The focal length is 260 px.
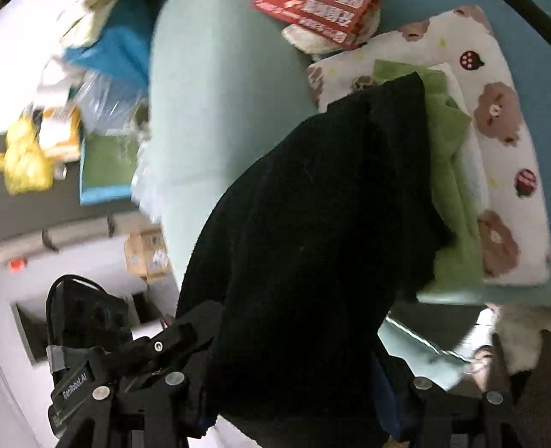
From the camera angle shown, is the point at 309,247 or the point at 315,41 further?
the point at 315,41

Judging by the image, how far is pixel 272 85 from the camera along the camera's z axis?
12.35 inches

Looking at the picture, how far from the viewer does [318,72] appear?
34.7 centimetres

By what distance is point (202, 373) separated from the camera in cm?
7.5

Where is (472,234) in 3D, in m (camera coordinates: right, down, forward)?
(0.222, 0.005, 0.236)

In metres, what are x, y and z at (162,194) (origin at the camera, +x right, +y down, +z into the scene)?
(-0.160, -0.045, 0.348)

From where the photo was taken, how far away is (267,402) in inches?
3.29

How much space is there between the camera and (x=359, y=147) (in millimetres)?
105

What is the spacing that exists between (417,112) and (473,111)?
82 mm

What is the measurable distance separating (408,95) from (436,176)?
0.095 meters

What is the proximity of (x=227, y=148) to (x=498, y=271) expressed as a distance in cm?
35.3

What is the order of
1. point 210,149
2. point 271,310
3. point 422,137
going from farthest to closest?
point 210,149
point 422,137
point 271,310

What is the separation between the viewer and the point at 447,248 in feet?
0.829

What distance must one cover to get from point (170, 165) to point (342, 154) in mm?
291

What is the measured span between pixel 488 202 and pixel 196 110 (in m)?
0.372

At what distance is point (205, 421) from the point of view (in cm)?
5.8

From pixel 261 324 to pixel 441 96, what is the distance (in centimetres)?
30.8

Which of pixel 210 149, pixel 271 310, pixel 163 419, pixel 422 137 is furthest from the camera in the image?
pixel 210 149

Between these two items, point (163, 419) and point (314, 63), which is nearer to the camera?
point (163, 419)

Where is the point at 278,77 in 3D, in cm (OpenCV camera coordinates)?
(0.0, -20.2, 31.8)

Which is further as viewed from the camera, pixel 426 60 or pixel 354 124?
pixel 426 60

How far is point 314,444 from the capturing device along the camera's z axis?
0.262ft

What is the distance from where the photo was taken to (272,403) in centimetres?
8.4
